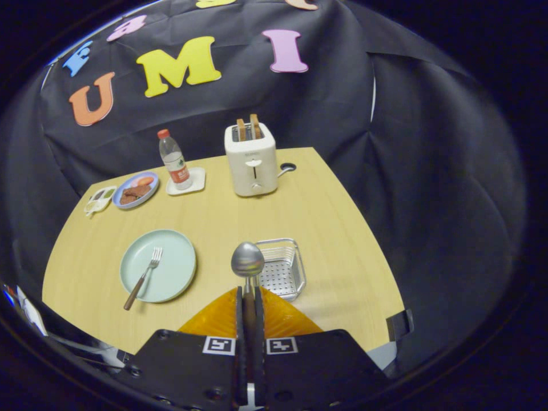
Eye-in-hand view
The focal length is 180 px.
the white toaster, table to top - 7.5 inches
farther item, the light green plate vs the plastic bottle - the plastic bottle
